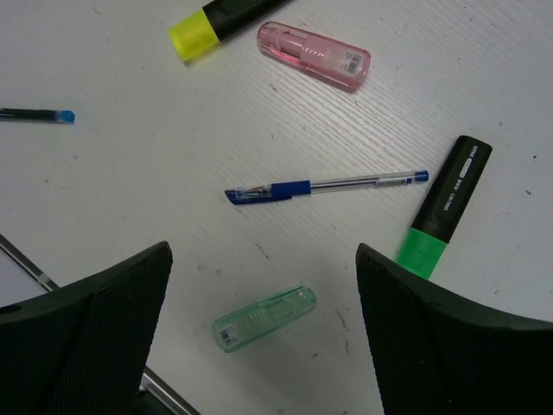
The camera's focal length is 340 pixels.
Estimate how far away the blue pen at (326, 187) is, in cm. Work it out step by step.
Actual size ~ 14.8 cm
Endpoints: (227, 197), (428, 177)
Size in the image = sqrt((428 - 227)**2 + (197 - 177)**2) = 202 px
Distance = focal length * actual size / size in the image = 340 * 14.8 / 202 = 24.9 cm
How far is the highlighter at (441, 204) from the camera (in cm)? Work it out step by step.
Actual size ~ 2.5 cm
Endpoints: (427, 197), (461, 214)
Size in the image = sqrt((461 - 427)**2 + (214 - 197)**2) = 38 px
Distance = focal length * actual size / size in the image = 340 * 2.5 / 38 = 22.4 cm
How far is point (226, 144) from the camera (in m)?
0.27
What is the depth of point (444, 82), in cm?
23.9
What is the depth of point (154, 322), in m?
0.13
